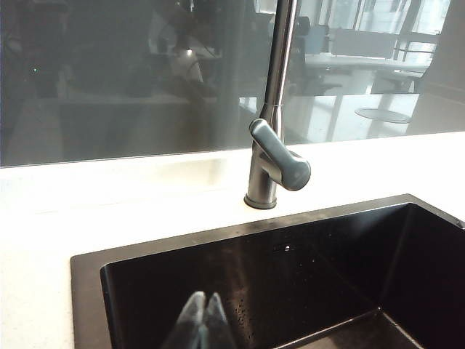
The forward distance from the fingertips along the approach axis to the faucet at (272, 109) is thirty-three centimetres.
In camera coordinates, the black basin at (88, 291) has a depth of twenty-nine centimetres.
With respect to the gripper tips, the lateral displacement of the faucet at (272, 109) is five centimetres right.
